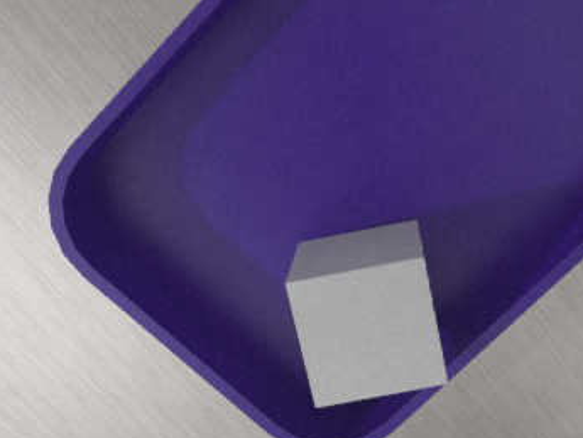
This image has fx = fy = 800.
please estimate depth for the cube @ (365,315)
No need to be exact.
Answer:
150 mm
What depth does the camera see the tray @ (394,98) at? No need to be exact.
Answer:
165 mm
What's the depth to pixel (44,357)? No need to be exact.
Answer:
193 mm
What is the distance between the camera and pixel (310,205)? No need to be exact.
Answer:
173 mm
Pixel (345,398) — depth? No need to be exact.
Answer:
155 mm
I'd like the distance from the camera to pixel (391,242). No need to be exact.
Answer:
160 mm
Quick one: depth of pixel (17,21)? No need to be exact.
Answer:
173 mm
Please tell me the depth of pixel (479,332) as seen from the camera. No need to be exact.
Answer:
162 mm
